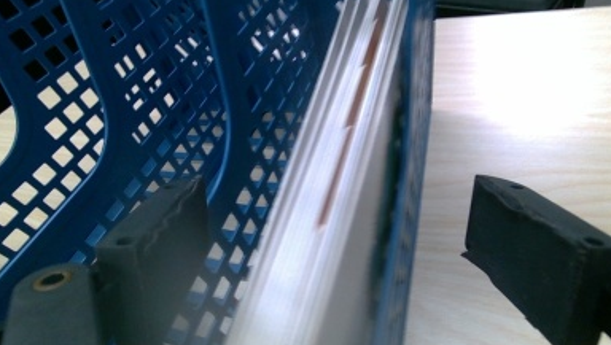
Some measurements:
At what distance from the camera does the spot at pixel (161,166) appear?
It's about 0.241 m away.

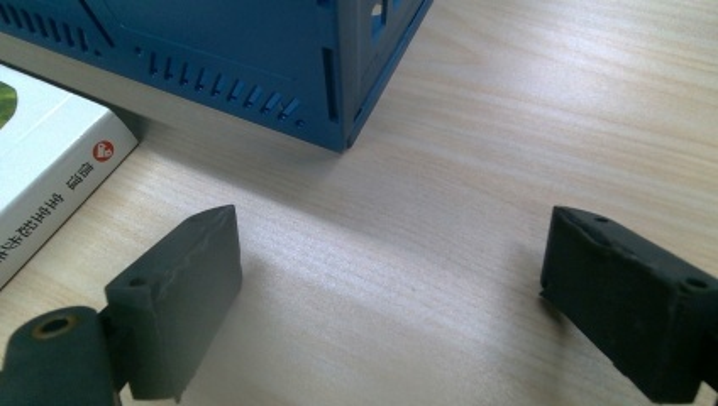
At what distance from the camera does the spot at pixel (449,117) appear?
It's about 0.129 m away.

